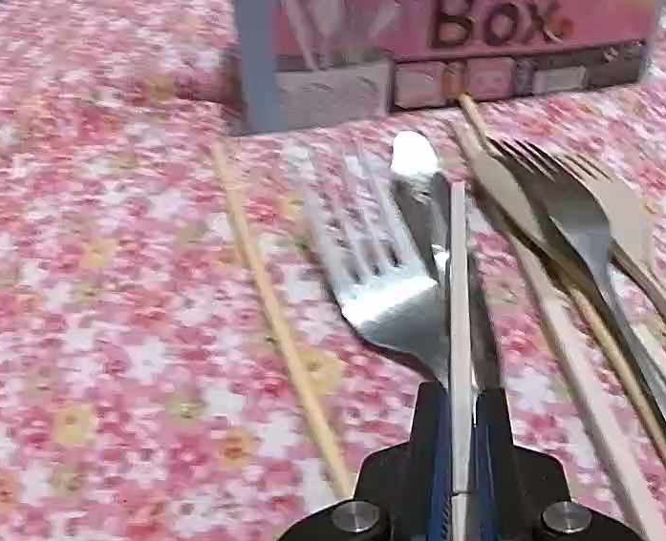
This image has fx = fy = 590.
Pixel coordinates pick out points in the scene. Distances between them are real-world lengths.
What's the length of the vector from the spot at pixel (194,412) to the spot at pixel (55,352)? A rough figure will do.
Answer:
It comes to 5cm.
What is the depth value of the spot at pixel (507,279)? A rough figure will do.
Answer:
The spot at pixel (507,279) sits about 17cm away.
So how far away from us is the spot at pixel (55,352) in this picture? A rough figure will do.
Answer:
Approximately 16cm.
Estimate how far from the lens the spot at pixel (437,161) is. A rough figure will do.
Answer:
I'd say 20cm.
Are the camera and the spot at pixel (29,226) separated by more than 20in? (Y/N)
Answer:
N.
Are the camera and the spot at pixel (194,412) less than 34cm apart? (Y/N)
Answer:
Y.
